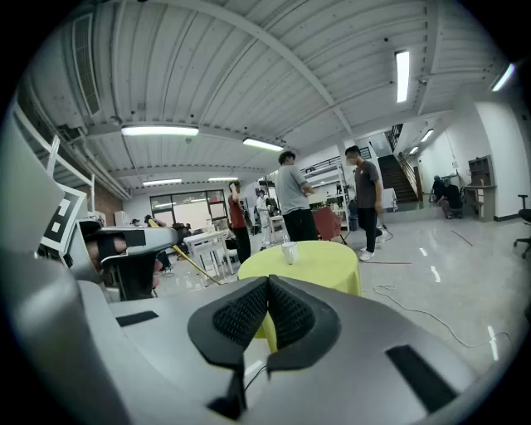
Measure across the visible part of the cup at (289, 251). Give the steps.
Actual span ≈ 10.9 cm
Endpoints: (288, 242), (292, 263)
Apparent span = √((292 − 288)² + (263 − 242)²) = 21 px
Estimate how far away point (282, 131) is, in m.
3.19
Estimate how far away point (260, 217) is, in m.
3.86
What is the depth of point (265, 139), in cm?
344.7
